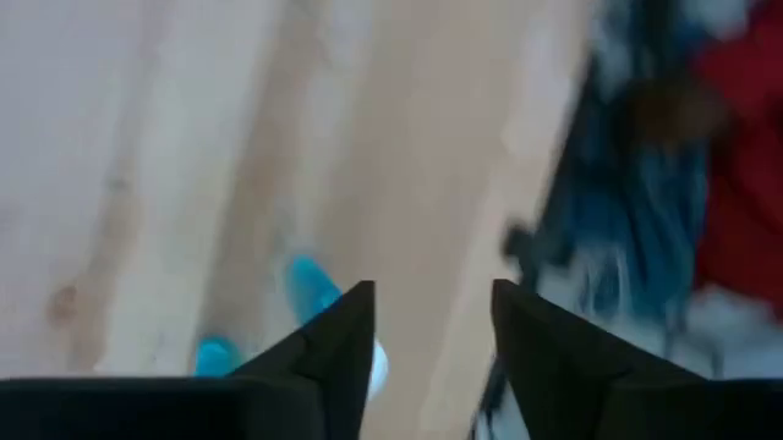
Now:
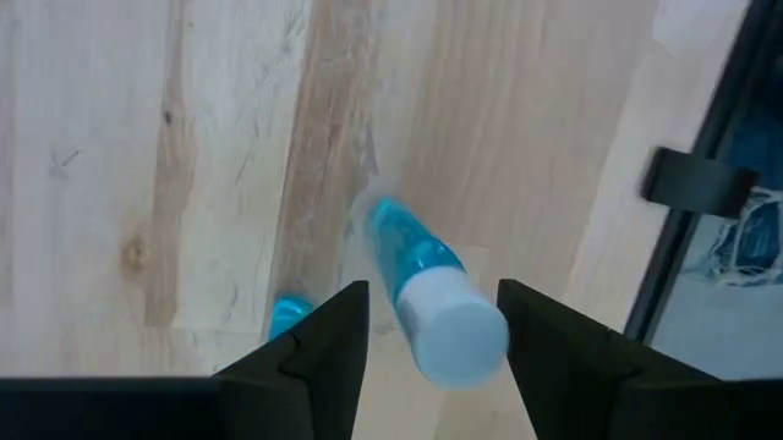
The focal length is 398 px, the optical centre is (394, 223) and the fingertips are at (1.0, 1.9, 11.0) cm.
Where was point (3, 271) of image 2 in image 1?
out of view
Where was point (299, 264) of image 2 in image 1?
[224, 311]
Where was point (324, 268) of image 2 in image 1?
[247, 314]
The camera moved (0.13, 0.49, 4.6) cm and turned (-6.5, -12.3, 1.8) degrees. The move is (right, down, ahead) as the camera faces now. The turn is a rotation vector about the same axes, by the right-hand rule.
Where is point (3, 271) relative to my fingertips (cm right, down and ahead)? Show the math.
In image 1: out of view, so can't triangulate
Depth ≈ 15.4 cm
Right of the camera ≈ -15.4 cm
Down from the camera ≈ 1.9 cm
Offset = (right, down, depth) − fingertips = (-15.4, 1.9, 15.4) − (1.0, 1.9, 11.0) = (-16.4, 0.0, 4.4) cm
Is that point where the fingertips would close? no
